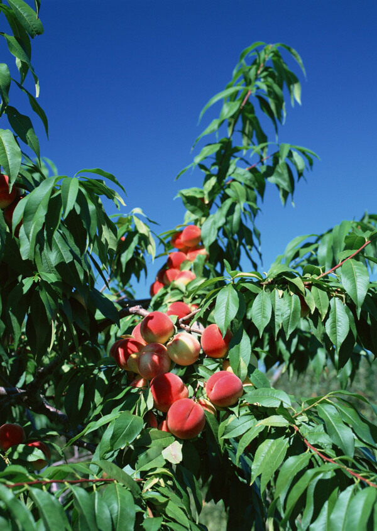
[request] To grasp the peach @ [185, 418], what opening width is needed?
[reply] About 0.069 m.
[request] Does the width of the cluster of peaches @ [166, 383] exceed 0.46 m? Answer yes or no.
[reply] No
